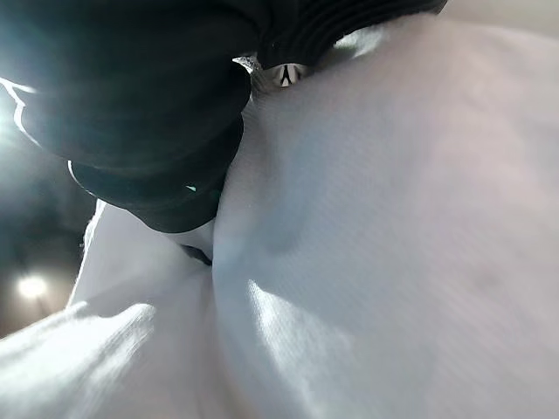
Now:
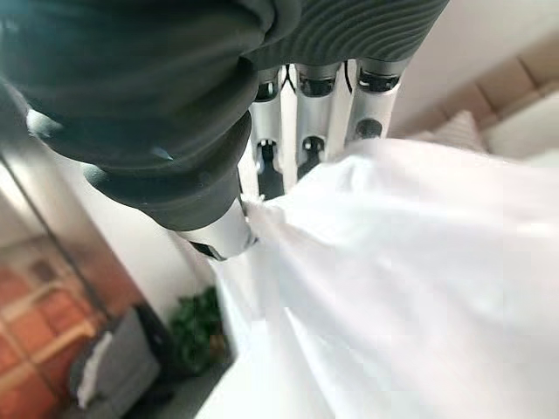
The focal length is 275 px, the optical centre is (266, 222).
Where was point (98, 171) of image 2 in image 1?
on the gripper
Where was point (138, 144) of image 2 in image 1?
on the gripper
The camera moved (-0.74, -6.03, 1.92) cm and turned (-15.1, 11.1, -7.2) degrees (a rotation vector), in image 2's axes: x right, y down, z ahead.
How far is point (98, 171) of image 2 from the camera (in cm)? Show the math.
Same point in image 1: it moves with the camera, so can't triangulate
Depth ≈ 7.5 cm
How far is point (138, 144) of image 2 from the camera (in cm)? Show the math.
Same point in image 1: it moves with the camera, so can't triangulate
Depth ≈ 6.0 cm
